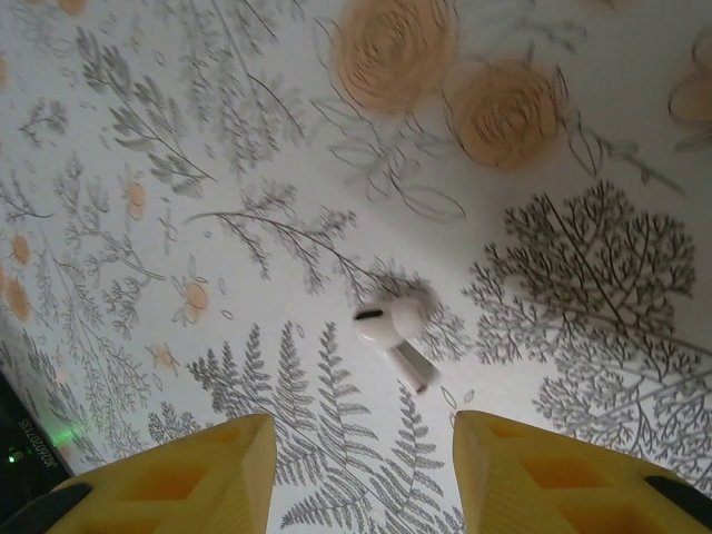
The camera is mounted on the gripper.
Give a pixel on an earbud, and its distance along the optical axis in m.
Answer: (x=388, y=325), 0.13 m
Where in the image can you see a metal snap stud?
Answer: Not visible.
